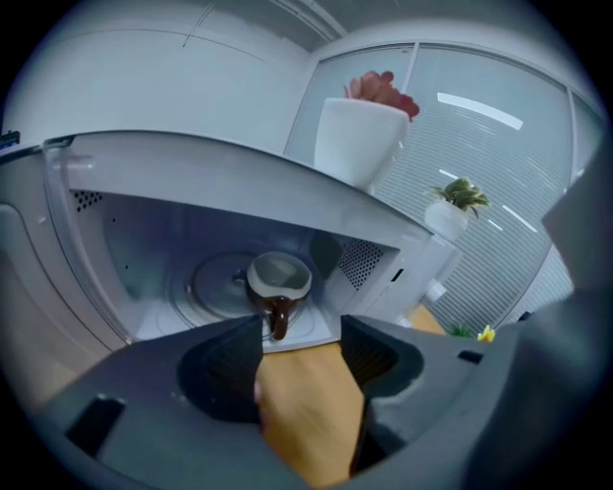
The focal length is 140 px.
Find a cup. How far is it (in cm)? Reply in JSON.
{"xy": [288, 288], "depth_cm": 17.7}
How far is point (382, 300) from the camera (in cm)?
18.4
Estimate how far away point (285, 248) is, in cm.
38.8
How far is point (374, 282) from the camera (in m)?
0.162
